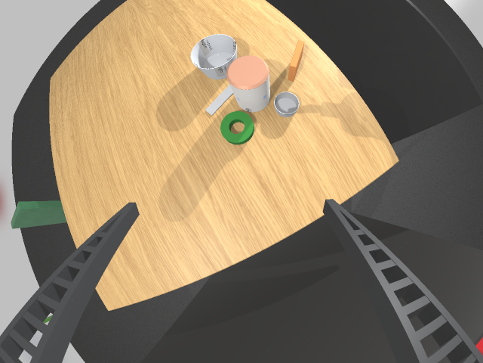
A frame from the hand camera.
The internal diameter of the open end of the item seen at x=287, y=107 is 0.05 metres.
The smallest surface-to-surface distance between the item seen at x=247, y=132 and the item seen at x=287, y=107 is 0.05 metres.
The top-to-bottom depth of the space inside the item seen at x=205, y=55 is 0.06 metres.
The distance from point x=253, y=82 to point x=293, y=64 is 0.12 metres.
